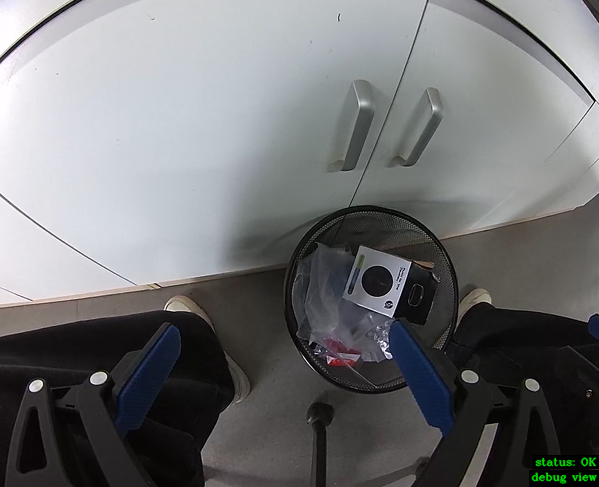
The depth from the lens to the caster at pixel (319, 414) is 47.5 cm.
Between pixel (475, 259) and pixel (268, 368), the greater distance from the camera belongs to pixel (475, 259).
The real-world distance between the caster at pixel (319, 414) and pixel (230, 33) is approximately 61.8 cm.
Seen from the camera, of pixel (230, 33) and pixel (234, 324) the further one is pixel (234, 324).
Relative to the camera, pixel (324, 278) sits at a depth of 33.9 cm.
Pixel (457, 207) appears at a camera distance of 43.1 cm.
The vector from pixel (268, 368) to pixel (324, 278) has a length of 30.5 cm.
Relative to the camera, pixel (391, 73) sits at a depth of 15.3 cm.
